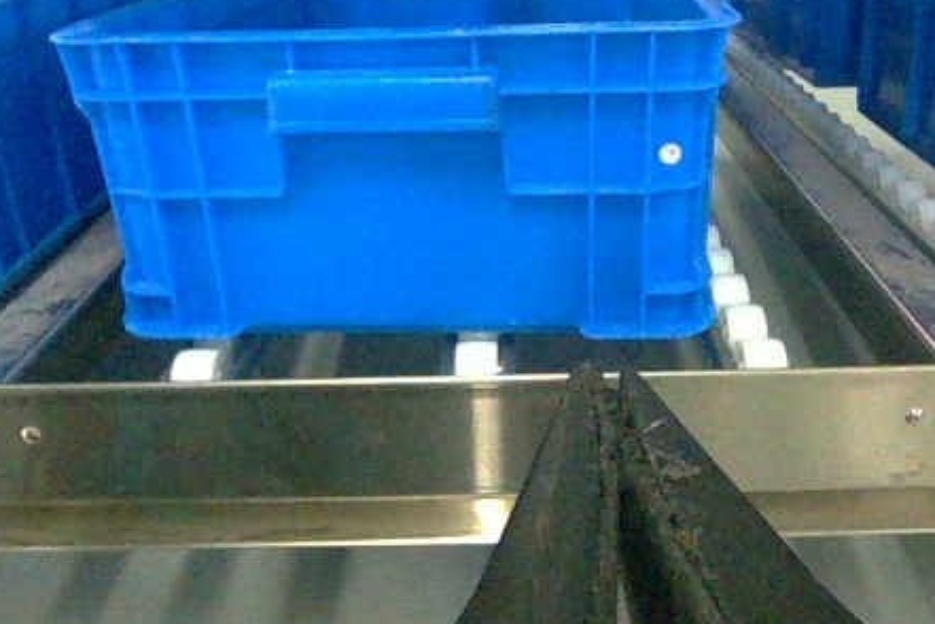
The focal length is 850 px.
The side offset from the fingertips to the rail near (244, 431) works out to 0.14 meters to the left.
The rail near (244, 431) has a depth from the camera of 0.39 meters.
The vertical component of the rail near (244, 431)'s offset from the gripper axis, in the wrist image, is 0.22 meters down.
